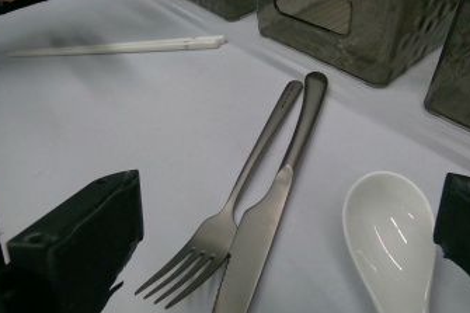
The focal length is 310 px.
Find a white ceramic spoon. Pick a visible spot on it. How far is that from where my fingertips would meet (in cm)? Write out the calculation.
Where the fingertips would meet: pixel (280, 175), depth ≈ 11.2 cm
White ceramic spoon: pixel (387, 214), depth ≈ 14.6 cm
Forward = object depth − fingertip depth = 14.6 − 11.2 = 3.4 cm
Right of the fingertips ≈ 5.4 cm
Down from the fingertips ≈ 2.1 cm
Total distance = √(forward² + right² + down²) = √(3.4² + 5.4² + 2.1²) = 6.7 cm
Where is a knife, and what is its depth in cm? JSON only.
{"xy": [257, 226], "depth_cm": 16.4}
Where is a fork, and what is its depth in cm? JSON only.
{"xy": [201, 254], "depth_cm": 15.8}
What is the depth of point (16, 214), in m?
0.193
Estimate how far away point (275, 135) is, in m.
0.212
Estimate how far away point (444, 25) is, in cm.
24.2
